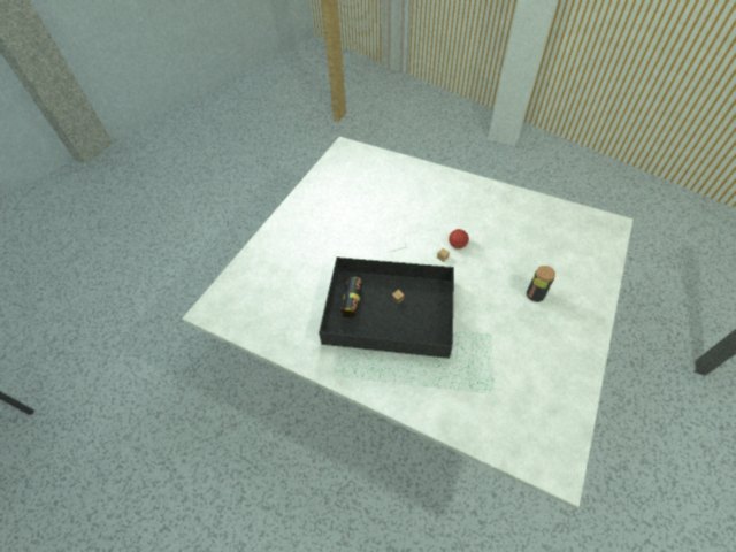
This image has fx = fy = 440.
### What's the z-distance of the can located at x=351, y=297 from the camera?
1.41 m

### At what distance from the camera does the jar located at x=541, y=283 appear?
1.36 m

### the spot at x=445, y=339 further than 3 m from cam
no

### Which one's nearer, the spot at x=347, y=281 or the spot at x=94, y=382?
the spot at x=347, y=281

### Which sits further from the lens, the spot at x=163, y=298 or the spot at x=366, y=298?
the spot at x=163, y=298

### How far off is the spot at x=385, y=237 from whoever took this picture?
1.64 m

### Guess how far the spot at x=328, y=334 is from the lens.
1.31 m

